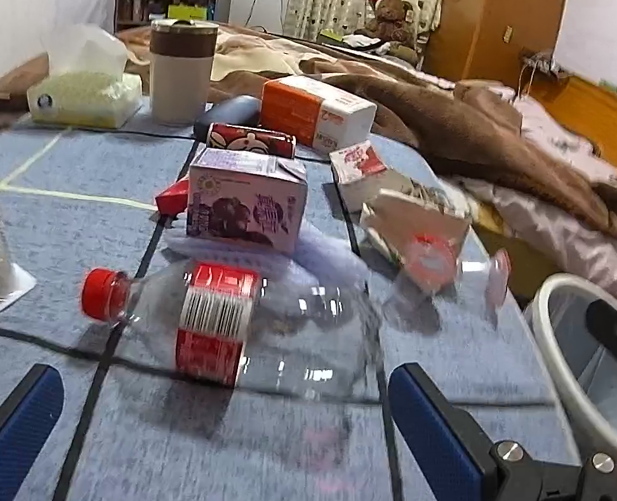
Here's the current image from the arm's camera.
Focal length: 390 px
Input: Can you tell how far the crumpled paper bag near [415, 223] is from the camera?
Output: 31.5 cm
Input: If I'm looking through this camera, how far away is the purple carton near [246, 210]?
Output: 23.2 cm
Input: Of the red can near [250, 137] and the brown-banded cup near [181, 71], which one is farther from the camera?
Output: the brown-banded cup
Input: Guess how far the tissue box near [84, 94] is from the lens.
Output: 38.5 cm
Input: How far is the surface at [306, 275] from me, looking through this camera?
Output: 24.5 cm
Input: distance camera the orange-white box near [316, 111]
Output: 45.7 cm
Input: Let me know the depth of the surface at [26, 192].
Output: 27.7 cm
